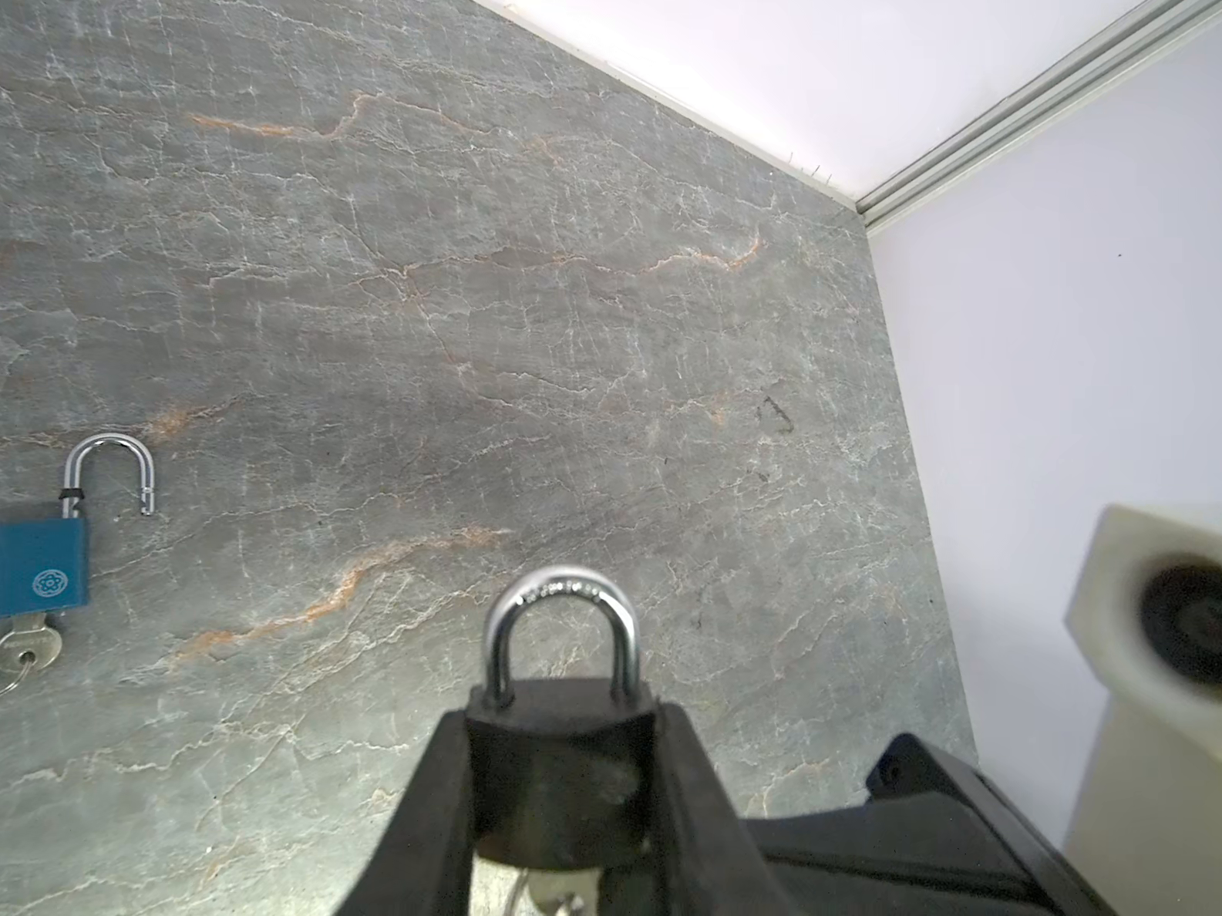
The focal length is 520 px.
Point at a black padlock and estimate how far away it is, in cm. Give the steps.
Position in the image: (559, 734)
Endpoints: (465, 718), (654, 718)
Span in pixels = 654 − 465 = 189 px
Real span ≈ 3.1 cm
Depth = focal length × real span ÷ span in pixels = 520 × 3.1 ÷ 189 = 8.5 cm
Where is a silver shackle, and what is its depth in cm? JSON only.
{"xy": [559, 580], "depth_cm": 8.4}
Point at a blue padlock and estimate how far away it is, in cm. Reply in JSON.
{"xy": [25, 564], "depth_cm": 20.8}
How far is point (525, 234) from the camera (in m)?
0.390
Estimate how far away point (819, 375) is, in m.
0.534
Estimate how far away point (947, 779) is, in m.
0.122
